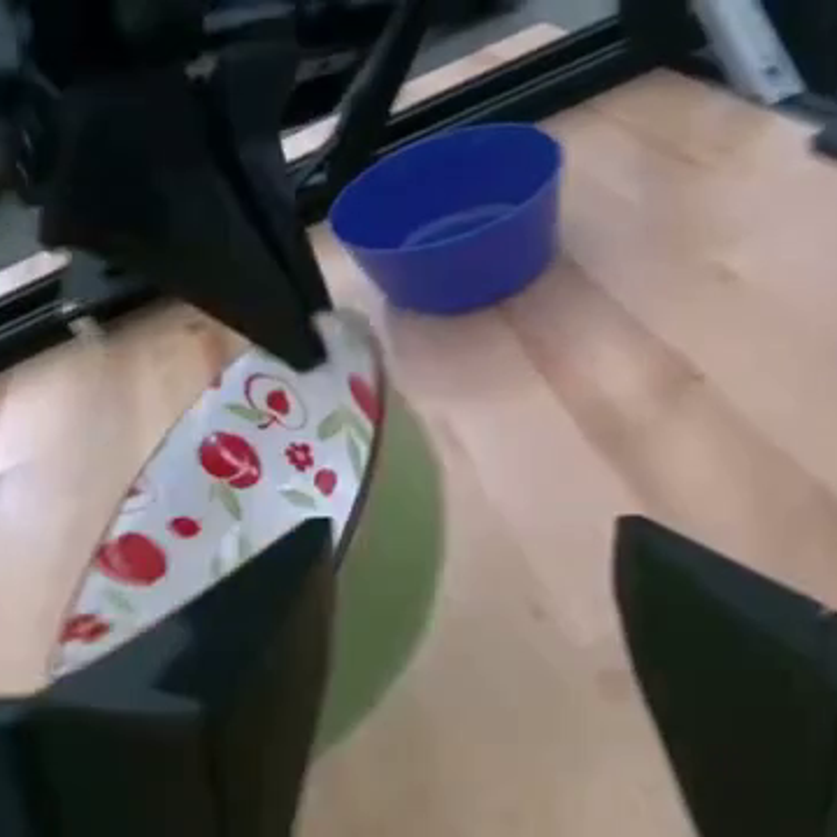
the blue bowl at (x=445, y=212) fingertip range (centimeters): 34
